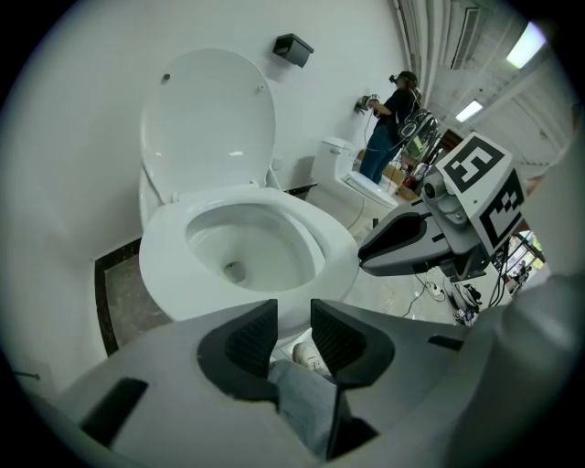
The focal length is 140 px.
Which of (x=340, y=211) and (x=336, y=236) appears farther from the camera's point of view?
(x=340, y=211)

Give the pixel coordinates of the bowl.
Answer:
[242, 246]

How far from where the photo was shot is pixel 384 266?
0.131 m

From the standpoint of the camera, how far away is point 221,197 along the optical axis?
13.83 inches

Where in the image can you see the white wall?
[81, 91]

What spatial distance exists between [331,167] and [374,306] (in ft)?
3.302

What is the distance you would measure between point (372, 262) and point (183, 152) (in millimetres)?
461

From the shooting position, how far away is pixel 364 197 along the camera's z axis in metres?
0.881

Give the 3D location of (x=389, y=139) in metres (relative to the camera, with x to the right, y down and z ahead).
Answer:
(0.923, -0.870, 0.977)

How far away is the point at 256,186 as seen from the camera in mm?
443

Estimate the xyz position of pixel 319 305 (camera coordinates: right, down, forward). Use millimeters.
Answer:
(22, 55, 96)

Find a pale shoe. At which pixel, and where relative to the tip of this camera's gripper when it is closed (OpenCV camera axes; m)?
(307, 357), offset (0.059, 0.436, 0.320)

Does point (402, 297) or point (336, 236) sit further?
point (402, 297)

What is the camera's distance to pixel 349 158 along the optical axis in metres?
1.035

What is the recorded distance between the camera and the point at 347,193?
3.136ft

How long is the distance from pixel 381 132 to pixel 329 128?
49.4 cm

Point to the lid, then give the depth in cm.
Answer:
(210, 118), 27.2 cm

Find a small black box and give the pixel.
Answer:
(292, 45)

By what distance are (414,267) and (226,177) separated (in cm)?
47.1

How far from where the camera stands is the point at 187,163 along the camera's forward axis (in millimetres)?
296

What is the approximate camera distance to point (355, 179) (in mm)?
904

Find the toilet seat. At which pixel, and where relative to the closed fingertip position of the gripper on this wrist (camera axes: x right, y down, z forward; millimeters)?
[336, 244], offset (63, -35, 95)
